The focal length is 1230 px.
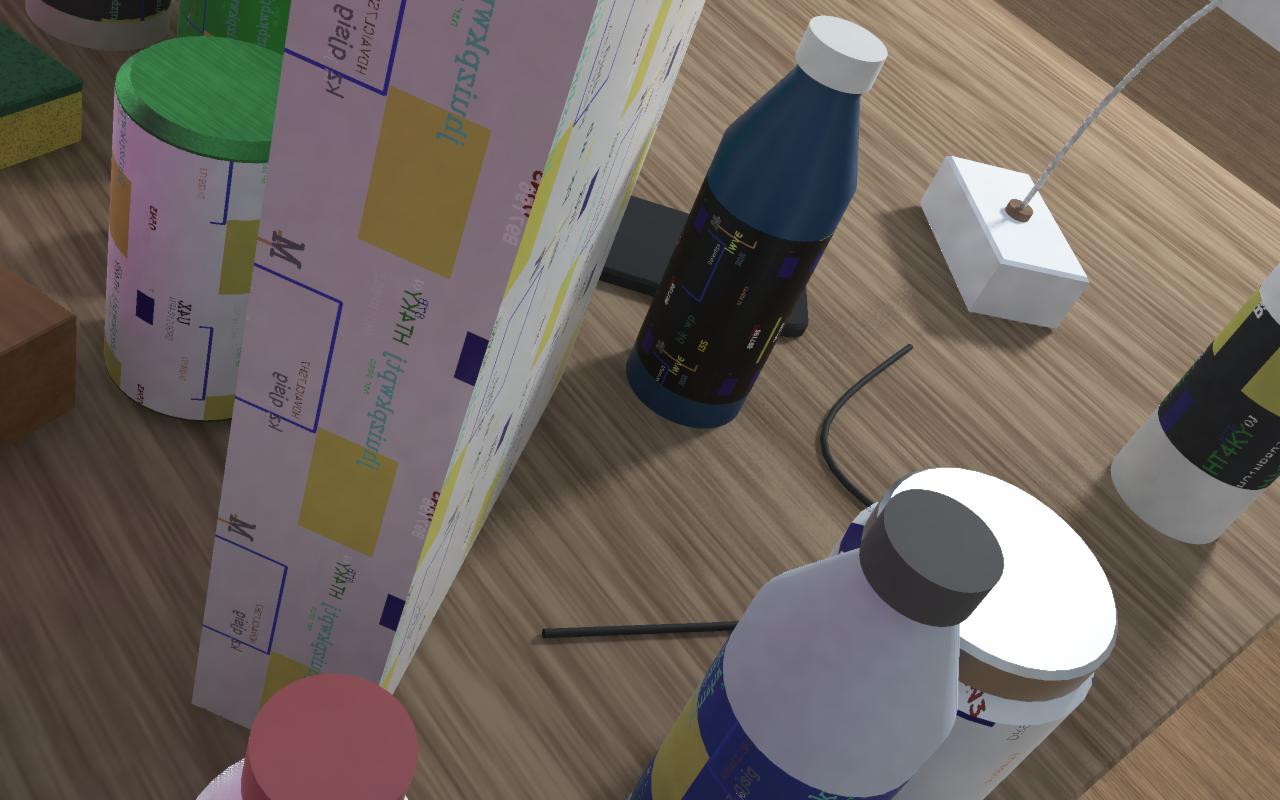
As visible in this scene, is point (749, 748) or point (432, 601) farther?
point (432, 601)

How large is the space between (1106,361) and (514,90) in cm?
54.0

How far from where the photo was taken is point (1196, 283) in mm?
780

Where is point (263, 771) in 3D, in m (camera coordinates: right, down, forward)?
(-0.065, 0.064, 0.213)

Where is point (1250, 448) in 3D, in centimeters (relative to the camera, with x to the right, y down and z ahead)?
(26.9, 2.1, 54.0)

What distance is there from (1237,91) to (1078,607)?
3244 mm

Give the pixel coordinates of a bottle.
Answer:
[756, 231]

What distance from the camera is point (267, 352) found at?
269 millimetres

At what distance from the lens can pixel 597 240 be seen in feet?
1.311

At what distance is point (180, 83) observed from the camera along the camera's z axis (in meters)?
0.376

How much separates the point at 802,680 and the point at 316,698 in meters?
0.117

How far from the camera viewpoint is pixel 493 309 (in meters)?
0.246

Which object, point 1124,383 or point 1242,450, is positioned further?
point 1124,383

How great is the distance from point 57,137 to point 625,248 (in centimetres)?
25.3

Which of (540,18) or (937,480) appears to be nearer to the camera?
(540,18)

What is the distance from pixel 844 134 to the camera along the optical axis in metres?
0.444

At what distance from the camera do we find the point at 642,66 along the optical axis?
0.307 m

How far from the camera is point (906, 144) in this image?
31.08 inches
